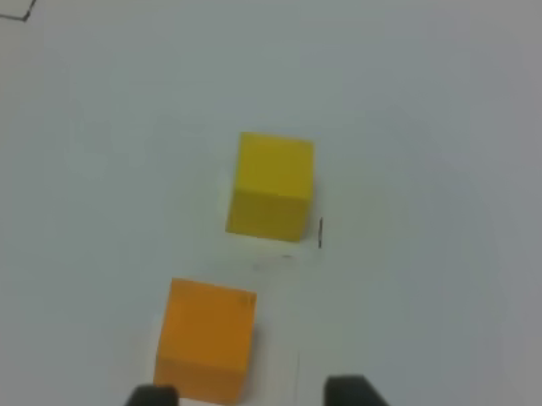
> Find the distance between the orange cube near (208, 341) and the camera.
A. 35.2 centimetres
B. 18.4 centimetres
A
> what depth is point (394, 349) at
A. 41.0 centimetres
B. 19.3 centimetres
A
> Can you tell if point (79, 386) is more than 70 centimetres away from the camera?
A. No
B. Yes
A
